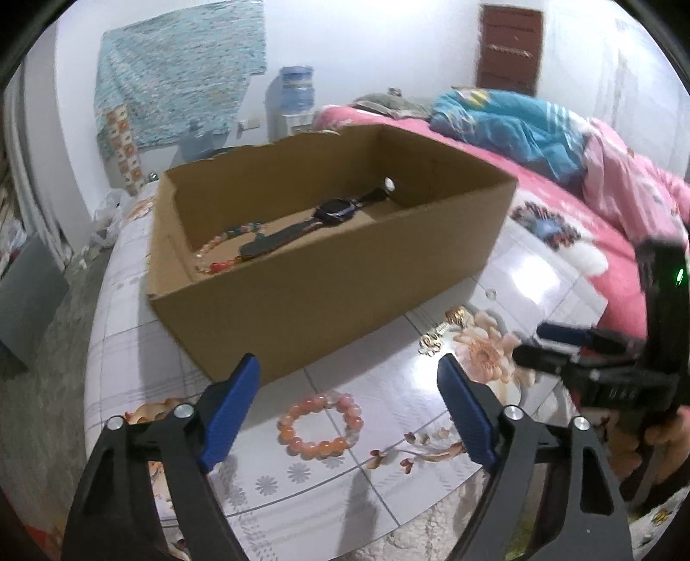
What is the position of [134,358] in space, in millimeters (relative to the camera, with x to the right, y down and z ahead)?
(-197, 63, 183)

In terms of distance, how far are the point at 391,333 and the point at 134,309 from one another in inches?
10.67

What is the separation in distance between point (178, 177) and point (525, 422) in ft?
1.079

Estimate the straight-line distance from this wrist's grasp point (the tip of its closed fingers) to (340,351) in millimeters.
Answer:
74

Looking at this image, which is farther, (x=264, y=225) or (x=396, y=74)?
(x=396, y=74)

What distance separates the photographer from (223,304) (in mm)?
112

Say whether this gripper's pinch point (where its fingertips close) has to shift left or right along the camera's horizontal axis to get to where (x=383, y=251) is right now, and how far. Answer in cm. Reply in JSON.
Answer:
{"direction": "right", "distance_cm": 2.2}

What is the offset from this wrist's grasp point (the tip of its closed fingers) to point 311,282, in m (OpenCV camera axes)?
(-0.017, -0.039, 0.003)

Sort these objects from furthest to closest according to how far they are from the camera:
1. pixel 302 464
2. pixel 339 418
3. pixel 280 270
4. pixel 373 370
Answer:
pixel 373 370
pixel 339 418
pixel 302 464
pixel 280 270

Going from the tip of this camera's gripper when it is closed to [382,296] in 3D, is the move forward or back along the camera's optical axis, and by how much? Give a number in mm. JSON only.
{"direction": "forward", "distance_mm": 54}

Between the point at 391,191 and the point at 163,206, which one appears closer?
the point at 163,206

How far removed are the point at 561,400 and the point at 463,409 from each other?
181 mm

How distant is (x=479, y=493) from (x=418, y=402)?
0.279ft

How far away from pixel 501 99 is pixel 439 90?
2.003 m

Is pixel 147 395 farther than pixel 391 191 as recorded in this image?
No

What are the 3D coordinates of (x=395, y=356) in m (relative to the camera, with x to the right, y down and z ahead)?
(0.039, 0.051, 0.200)

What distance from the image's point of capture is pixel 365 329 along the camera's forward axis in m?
0.206

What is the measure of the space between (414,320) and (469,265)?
84 millimetres

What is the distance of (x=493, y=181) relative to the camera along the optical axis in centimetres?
21.8

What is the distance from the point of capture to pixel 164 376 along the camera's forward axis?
0.177 meters

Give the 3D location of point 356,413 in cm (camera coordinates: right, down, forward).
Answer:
(0.7, 8.3, 16.7)

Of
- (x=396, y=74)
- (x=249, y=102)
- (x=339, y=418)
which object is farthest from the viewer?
(x=396, y=74)

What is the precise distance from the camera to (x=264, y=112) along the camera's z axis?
162.3 centimetres

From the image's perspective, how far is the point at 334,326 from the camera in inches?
6.92

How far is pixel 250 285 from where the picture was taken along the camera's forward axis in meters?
0.114

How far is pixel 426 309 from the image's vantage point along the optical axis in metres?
0.233

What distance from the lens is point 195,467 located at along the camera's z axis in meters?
0.046
